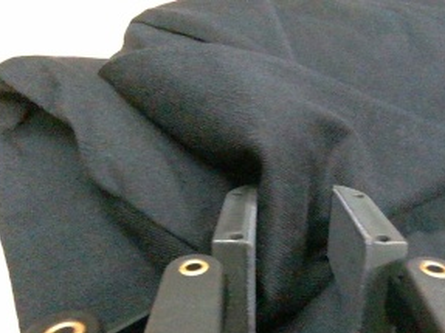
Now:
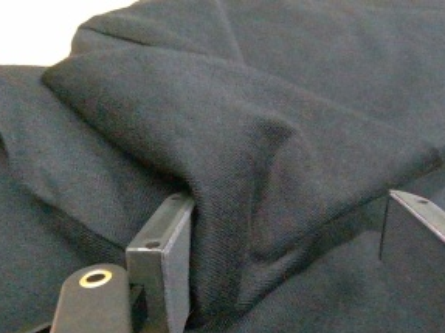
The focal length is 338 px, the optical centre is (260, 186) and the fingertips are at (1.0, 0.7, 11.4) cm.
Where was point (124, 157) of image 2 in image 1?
[184, 152]
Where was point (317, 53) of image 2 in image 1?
[366, 51]
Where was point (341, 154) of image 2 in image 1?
[396, 155]
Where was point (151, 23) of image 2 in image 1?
[205, 18]
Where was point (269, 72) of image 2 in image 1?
[318, 67]
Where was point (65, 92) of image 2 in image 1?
[126, 85]
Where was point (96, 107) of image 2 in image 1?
[161, 101]
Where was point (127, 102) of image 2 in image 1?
[196, 96]
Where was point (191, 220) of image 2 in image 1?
[257, 215]
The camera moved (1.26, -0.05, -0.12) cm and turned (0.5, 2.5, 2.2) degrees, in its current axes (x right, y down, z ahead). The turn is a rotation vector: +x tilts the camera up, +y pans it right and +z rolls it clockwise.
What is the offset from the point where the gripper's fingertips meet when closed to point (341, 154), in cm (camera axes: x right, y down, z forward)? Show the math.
Match in image 1: (396, 155)
Lens distortion: small
Without the rotation = (396, 155) rotated by (-0.5, -2.5, -2.2) degrees = (378, 154)
Parallax in x = 378 - 341 = 37 px
Pixels from centre = 378 - 260 = 118 px
Depth = (focal length · move right - pixels from centre · move ahead) / parallax = (338 · 1.26 - 118 · (-0.12)) / 37 = (425.88 - (-14.16)) / 37 = 440.04 / 37 = 11.9 cm
Right of the camera = (x - centre x) · depth / focal length = (341 - 260) · 11.9 / 338 = 2.9 cm
Down from the camera = (y - centre y) · depth / focal length = (154 - 186) · 11.9 / 338 = -1.1 cm
Offset = (right, down, depth) - fingertips = (2.9, -1.1, 11.9) - (1.0, 0.7, 11.4) = (1.9, -1.8, 0.5) cm
Between the fingers? maybe
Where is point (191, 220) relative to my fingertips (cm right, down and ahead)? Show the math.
Match in image 1: (257, 215)
Lens distortion: small
Without the rotation = (257, 215) rotated by (-0.5, -2.5, -2.2) degrees = (243, 218)
Parallax in x = 243 - 191 = 52 px
Pixels from centre = 243 - 260 = -17 px
Depth = (focal length · move right - pixels from centre · move ahead) / parallax = (338 · 1.26 - (-17) · (-0.12)) / 52 = (425.88 - 2.04) / 52 = 423.84 / 52 = 8.2 cm
Right of the camera = (x - centre x) · depth / focal length = (191 - 260) · 8.2 / 338 = -1.7 cm
Down from the camera = (y - centre y) · depth / focal length = (220 - 186) · 8.2 / 338 = 0.8 cm
Offset = (right, down, depth) - fingertips = (-1.7, 0.8, 8.2) - (1.0, 0.7, 11.4) = (-2.7, 0.1, -3.2) cm
Between the fingers? maybe
